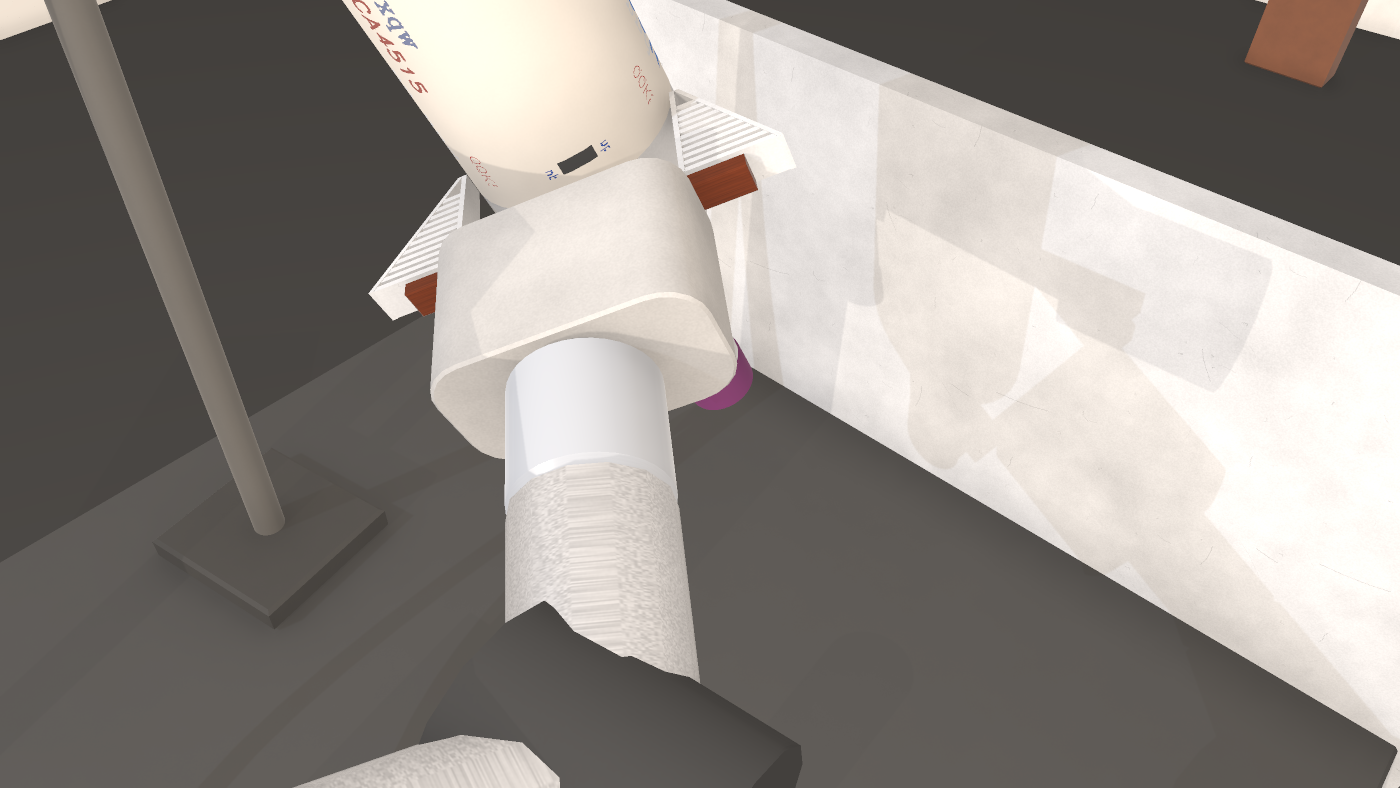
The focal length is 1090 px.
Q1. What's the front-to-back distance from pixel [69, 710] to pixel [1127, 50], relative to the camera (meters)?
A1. Approx. 1.99m

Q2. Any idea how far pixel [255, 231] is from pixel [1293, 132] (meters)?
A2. Approx. 2.04m

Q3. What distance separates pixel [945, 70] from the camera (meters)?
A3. Approx. 2.41m

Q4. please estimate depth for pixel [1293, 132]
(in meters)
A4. Approx. 2.25m

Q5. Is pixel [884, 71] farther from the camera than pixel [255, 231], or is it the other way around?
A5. Pixel [255, 231]

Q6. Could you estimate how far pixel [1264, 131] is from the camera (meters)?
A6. Approx. 2.25m

